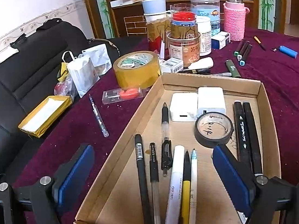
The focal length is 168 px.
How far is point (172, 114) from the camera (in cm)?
27.5
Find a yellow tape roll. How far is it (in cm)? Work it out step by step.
Pixel: (137, 69)
Endpoints: (115, 74), (160, 66)
Span in the image = sqrt((160 - 115)^2 + (74 - 66)^2) = 46 px
Physical span ≈ 10.4 cm
Depth = focal length * physical span / span in the image = 168 * 10.4 / 46 = 38.0 cm
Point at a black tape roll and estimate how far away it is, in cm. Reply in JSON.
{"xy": [213, 129], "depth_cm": 25.1}
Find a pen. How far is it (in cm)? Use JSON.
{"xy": [98, 116], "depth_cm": 31.4}
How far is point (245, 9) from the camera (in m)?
0.467
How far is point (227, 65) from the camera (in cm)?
39.4
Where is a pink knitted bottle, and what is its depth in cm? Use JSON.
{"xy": [233, 21], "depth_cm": 48.7}
